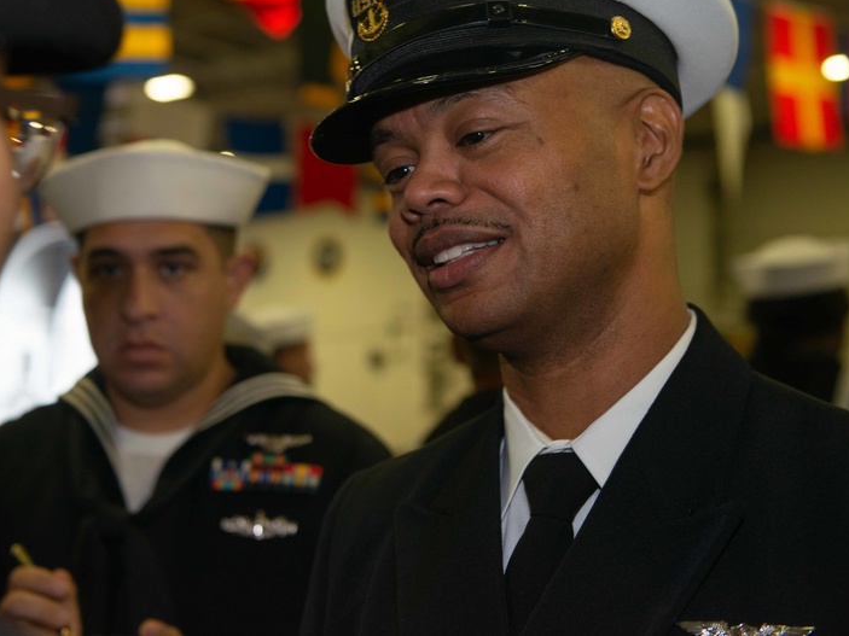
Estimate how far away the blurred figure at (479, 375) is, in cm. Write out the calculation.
Opposite edges: (456, 335), (426, 444)
Actual span ≈ 29.5 cm
Span in pixels = √((456 - 426)² + (444 - 335)²) = 113 px
Focal length ≈ 1060 px
Depth = focal length · actual span / span in pixels = 1060 · 29.5 / 113 = 276.7 cm
